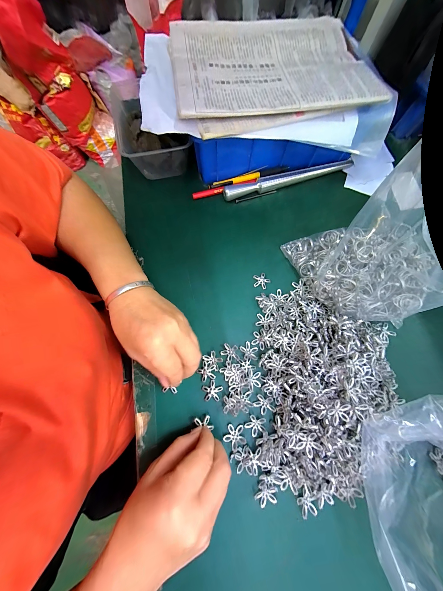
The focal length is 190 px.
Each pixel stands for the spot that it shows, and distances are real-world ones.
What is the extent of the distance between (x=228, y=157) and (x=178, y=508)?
40.3 centimetres

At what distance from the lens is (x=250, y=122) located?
0.793ft

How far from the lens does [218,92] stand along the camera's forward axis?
0.25 m

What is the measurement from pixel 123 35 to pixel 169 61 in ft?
5.95

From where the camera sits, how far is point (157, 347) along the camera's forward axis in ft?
0.58

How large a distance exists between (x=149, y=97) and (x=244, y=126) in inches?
5.44

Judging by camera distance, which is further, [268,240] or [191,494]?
[268,240]

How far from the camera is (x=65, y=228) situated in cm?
20.8

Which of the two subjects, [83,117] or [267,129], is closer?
[267,129]

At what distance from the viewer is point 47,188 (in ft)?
0.64

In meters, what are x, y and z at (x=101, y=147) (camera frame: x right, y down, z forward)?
(-0.785, -0.966, 1.247)

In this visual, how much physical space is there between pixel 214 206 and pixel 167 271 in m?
0.13

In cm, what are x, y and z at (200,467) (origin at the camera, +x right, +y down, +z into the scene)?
(-1.9, 15.3, 16.9)

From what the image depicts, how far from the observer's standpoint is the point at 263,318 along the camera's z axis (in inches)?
10.53

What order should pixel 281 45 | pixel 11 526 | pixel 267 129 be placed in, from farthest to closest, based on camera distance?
pixel 281 45, pixel 267 129, pixel 11 526

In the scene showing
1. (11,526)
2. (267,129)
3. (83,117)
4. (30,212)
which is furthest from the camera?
(83,117)

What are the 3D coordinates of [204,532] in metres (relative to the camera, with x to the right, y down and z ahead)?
(-0.014, 0.189, 0.152)

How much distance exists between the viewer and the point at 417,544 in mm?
184

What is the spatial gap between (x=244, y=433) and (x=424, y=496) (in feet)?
0.67

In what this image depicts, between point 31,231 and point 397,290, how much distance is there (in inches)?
15.51

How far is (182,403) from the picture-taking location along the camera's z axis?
239mm

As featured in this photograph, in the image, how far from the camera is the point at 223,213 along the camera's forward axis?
0.32 meters

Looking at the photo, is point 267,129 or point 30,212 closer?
point 30,212
